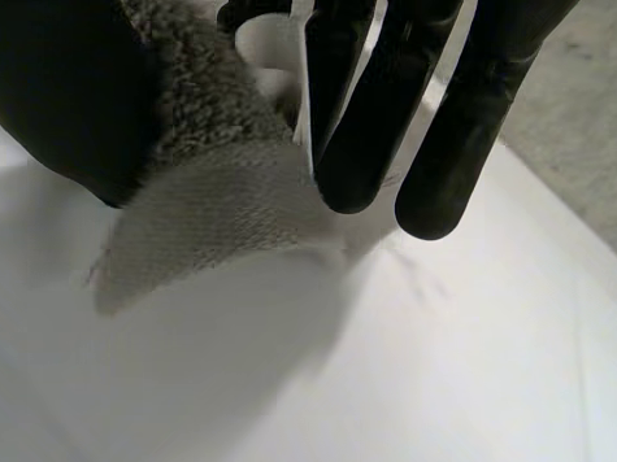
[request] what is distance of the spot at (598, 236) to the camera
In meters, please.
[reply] 0.556
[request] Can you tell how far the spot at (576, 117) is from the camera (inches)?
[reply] 20.7
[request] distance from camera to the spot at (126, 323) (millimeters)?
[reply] 117
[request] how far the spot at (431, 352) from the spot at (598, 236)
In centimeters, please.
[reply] 44.7
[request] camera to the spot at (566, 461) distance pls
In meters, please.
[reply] 0.204
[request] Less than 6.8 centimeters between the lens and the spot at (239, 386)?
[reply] No.
